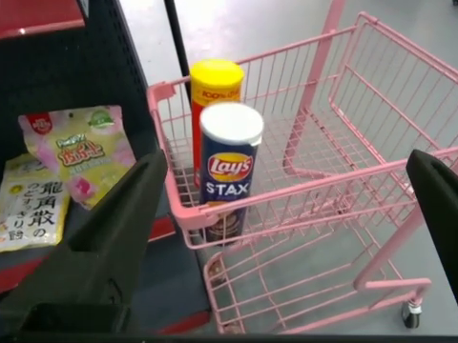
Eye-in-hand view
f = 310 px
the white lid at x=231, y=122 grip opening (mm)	64
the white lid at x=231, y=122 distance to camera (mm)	314
